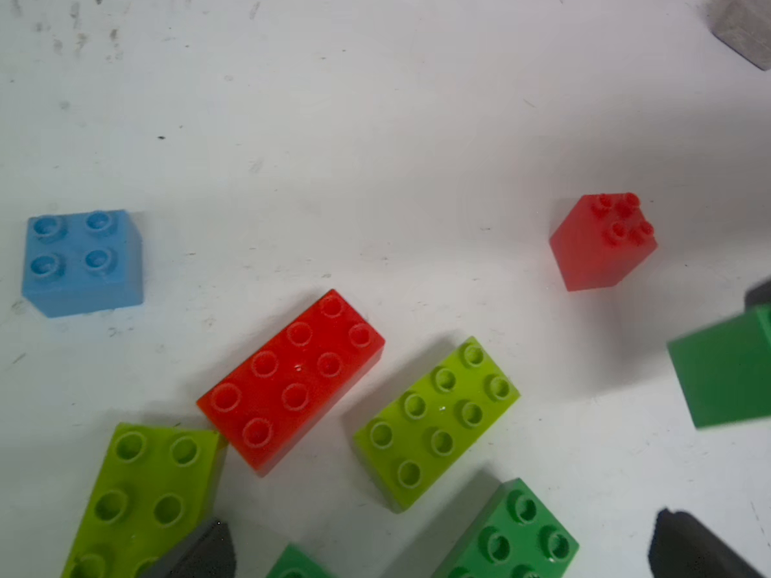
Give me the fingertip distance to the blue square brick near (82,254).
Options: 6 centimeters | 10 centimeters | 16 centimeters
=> 16 centimeters
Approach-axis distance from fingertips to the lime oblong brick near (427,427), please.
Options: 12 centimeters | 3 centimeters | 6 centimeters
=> 6 centimeters
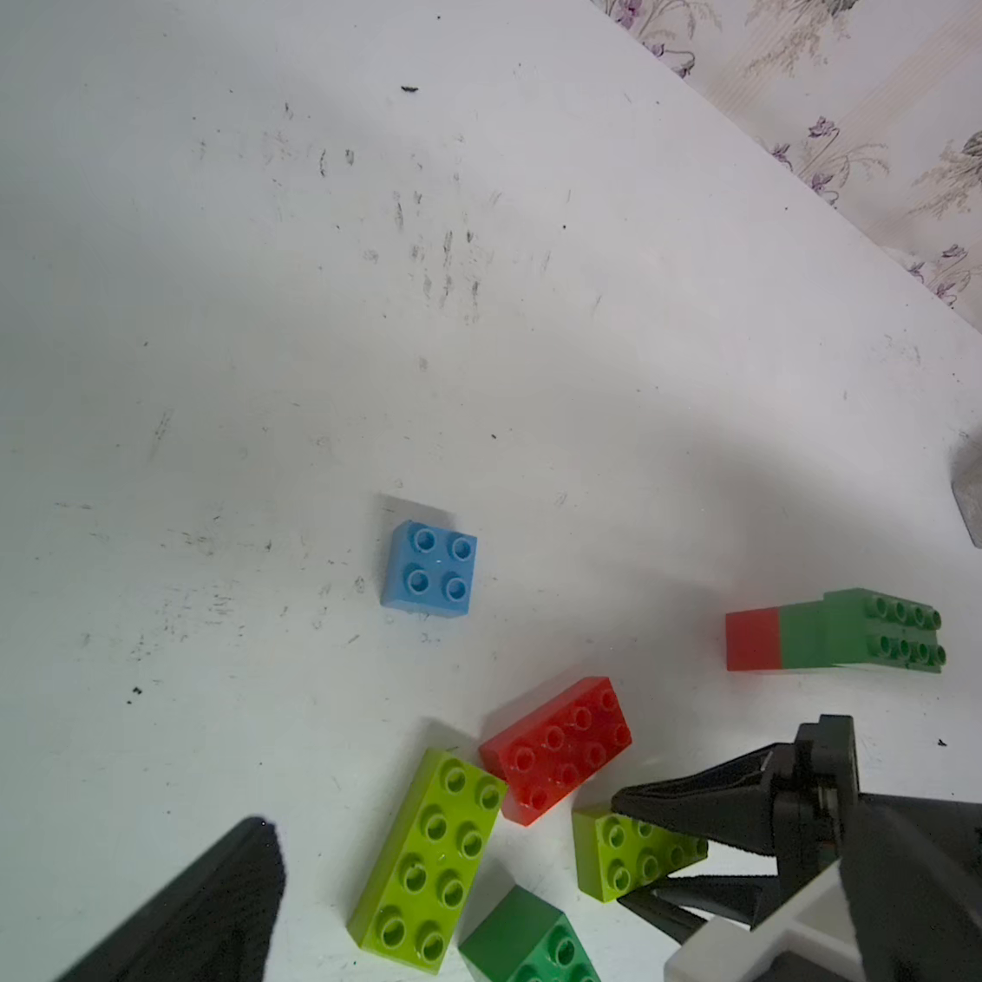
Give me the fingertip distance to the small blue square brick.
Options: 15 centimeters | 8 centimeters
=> 15 centimeters
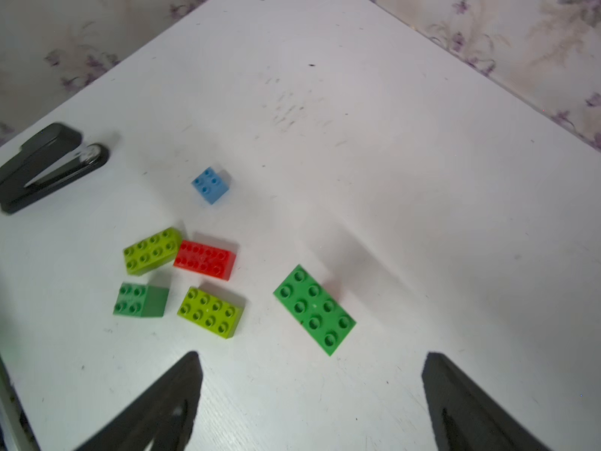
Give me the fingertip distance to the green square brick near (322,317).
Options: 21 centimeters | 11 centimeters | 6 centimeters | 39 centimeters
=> 11 centimeters
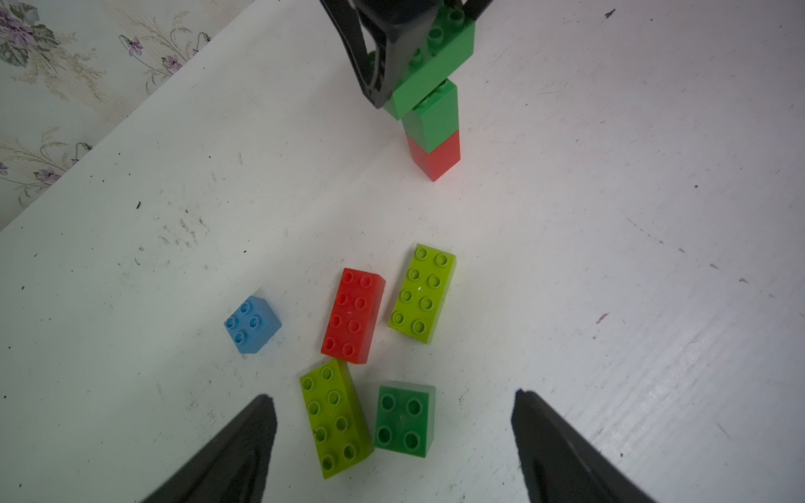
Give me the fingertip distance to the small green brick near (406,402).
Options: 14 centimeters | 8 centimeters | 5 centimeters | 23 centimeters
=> 8 centimeters
